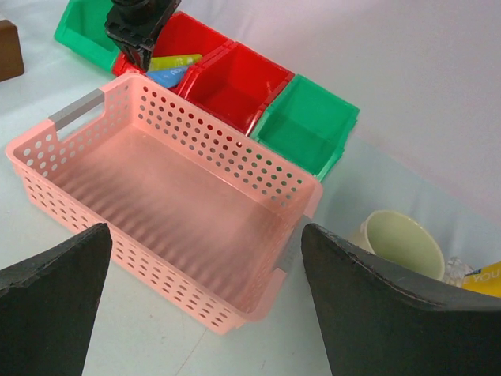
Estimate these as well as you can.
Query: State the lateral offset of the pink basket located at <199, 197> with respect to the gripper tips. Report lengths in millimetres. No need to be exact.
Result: 8 mm to the left
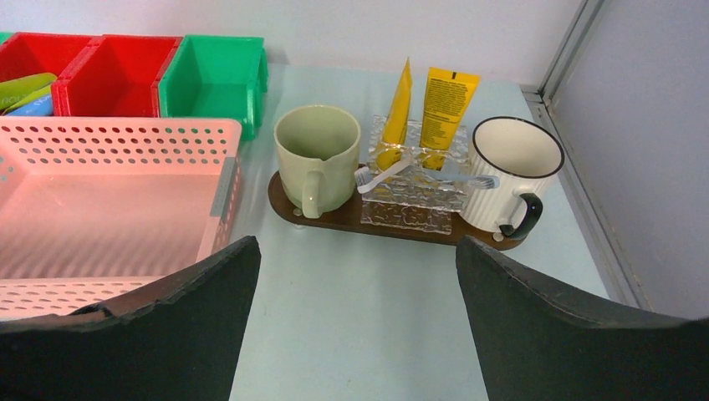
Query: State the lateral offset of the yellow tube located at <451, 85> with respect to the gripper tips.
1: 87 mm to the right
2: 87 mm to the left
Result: 1
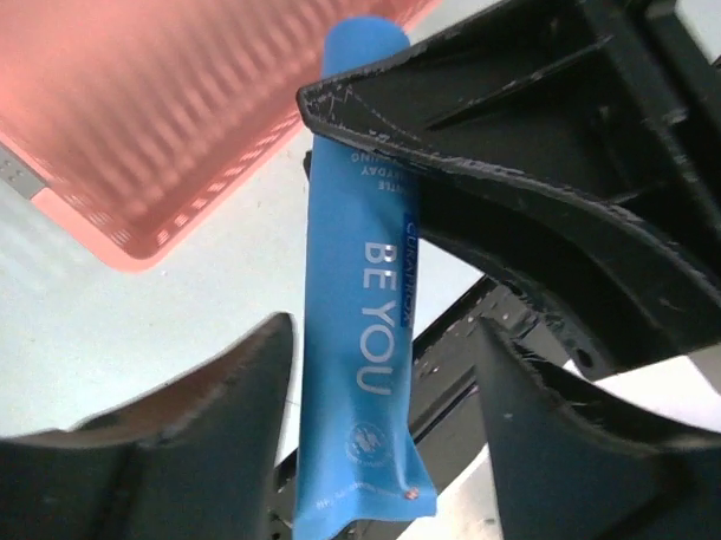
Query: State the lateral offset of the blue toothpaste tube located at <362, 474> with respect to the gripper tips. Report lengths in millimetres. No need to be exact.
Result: 5 mm to the left
